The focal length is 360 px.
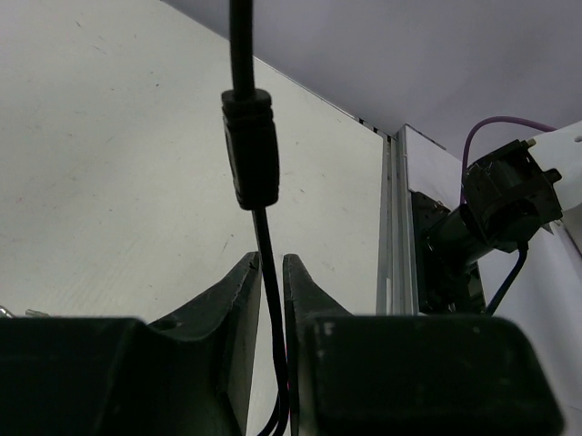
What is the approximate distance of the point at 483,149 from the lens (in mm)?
653

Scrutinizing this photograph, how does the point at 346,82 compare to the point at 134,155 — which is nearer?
the point at 134,155

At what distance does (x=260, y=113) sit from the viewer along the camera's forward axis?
8.7cm

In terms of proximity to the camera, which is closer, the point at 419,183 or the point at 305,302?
the point at 305,302

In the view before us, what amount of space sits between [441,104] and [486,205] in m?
0.318

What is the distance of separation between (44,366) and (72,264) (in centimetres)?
23.8

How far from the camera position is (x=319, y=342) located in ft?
0.110

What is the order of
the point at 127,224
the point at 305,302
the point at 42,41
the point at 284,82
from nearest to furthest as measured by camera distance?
the point at 305,302 < the point at 127,224 < the point at 42,41 < the point at 284,82

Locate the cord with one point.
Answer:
(270, 263)

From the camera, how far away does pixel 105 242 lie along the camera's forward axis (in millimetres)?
256

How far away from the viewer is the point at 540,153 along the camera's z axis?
0.333 m

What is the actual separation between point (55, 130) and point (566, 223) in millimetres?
894

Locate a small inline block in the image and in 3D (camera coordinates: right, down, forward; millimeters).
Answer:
[250,150], at (-9, -18, 92)

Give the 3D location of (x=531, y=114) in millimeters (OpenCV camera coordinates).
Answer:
(405, -175, 578)

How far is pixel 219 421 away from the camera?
0.247 ft

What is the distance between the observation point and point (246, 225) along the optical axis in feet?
1.084

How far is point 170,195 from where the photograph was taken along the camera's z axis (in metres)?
0.309

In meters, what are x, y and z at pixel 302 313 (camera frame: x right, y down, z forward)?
(0.004, 0.021, 0.082)
